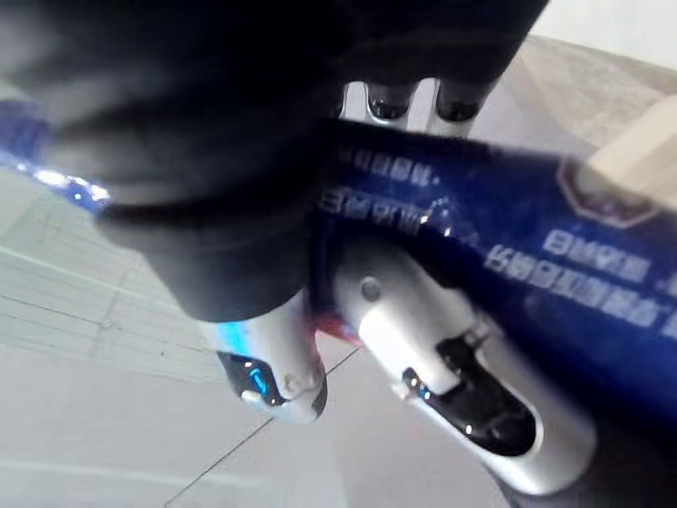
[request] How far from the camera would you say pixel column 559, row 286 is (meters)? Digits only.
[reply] 0.080
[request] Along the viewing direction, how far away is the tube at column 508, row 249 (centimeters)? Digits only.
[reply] 8.3
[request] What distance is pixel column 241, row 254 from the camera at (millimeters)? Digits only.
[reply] 64
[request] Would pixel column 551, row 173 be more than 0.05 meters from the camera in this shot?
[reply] Yes
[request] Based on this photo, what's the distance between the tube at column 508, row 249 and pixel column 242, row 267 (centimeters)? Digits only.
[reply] 6.7
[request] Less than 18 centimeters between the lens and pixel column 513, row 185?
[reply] Yes
